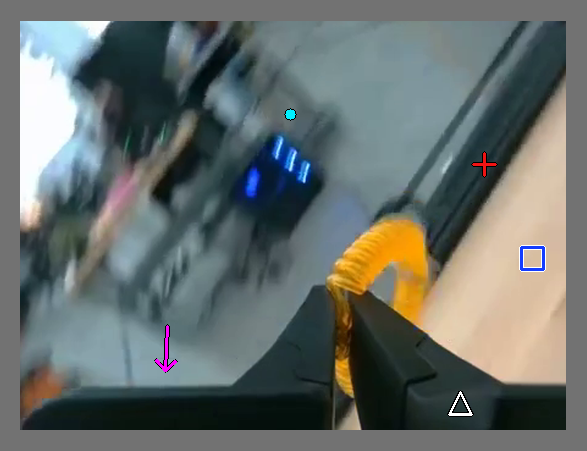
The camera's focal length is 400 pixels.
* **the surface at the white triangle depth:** 0.04 m
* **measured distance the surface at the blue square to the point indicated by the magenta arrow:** 2.66 m
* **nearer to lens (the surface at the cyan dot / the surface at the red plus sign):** The surface at the red plus sign
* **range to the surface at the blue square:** 0.33 m
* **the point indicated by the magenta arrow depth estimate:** 2.59 m
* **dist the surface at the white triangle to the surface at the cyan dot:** 3.09 m
